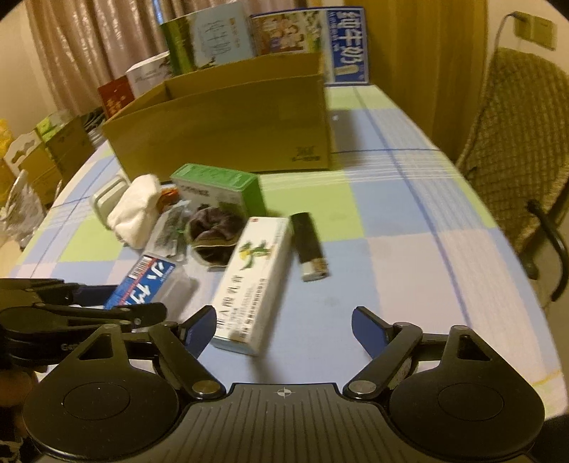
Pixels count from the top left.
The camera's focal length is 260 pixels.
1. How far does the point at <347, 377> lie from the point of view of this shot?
6.7 inches
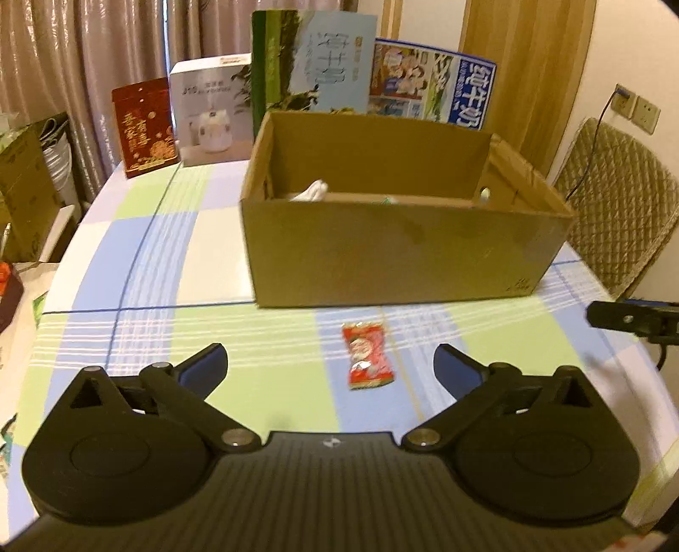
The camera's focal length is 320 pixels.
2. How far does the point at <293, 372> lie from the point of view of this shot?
10.7 inches
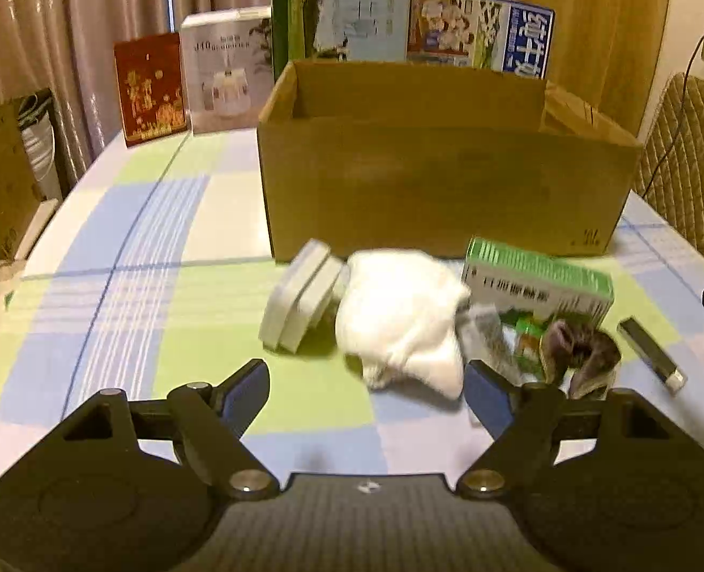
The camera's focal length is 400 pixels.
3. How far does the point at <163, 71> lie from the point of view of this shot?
19.3 inches
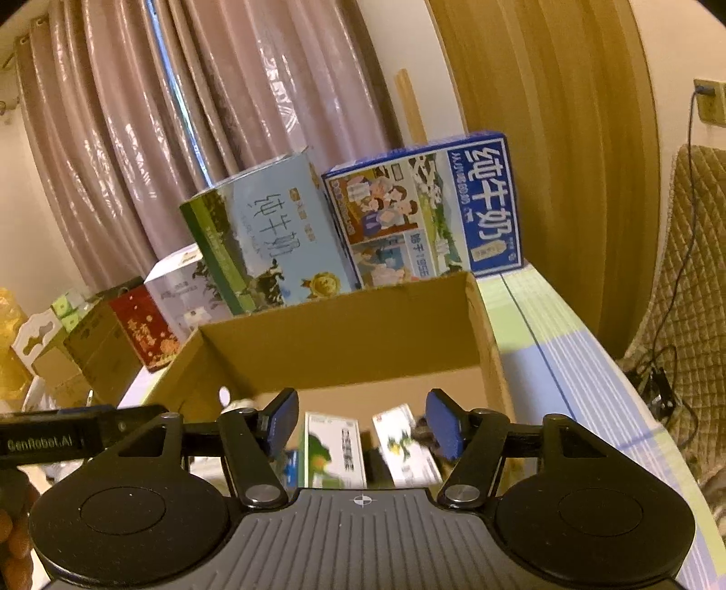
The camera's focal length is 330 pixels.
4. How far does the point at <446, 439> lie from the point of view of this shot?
3.9 inches
